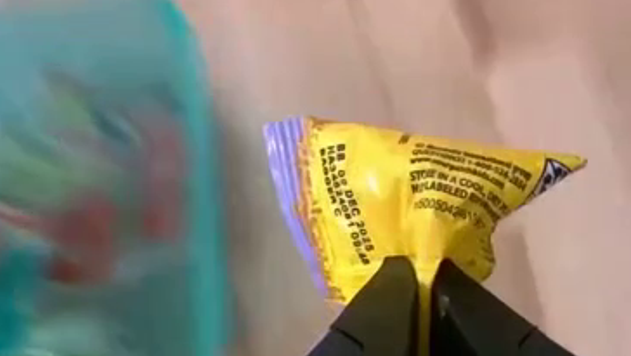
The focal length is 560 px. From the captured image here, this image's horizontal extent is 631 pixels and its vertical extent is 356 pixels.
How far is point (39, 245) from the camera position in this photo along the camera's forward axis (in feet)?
0.719

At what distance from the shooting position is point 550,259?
20.9cm

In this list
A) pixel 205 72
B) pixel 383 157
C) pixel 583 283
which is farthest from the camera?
pixel 205 72

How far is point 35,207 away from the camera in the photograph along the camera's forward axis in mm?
220

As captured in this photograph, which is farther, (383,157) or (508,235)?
(508,235)

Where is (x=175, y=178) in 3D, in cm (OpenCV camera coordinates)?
(-5.2, 0.0, 21.8)

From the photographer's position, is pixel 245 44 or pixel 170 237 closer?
pixel 170 237

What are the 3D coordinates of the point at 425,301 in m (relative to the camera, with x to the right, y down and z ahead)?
(0.018, 0.019, 0.088)

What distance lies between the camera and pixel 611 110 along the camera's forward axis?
0.220 meters

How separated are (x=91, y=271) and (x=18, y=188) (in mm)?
43

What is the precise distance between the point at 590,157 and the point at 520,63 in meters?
0.048

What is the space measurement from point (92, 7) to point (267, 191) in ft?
0.353

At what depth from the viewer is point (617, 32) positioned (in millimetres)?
227

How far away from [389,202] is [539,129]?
0.462 ft

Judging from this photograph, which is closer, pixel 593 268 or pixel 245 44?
pixel 593 268

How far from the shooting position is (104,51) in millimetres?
236

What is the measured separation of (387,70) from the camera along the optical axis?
0.230 metres

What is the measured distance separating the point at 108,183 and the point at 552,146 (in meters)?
0.174

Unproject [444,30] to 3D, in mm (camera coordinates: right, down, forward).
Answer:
(54, -62, 232)

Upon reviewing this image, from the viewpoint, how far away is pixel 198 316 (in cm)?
20.5

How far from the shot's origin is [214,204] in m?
0.216

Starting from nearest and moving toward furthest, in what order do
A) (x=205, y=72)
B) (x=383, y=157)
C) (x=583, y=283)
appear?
(x=383, y=157) < (x=583, y=283) < (x=205, y=72)
